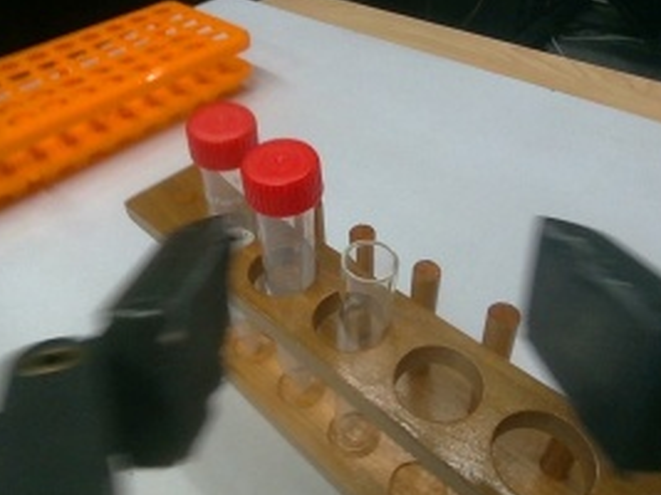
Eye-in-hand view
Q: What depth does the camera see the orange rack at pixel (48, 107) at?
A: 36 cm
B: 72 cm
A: A: 36 cm
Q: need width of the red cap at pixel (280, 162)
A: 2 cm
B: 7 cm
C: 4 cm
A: A: 2 cm
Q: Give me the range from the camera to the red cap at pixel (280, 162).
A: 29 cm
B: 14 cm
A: B: 14 cm
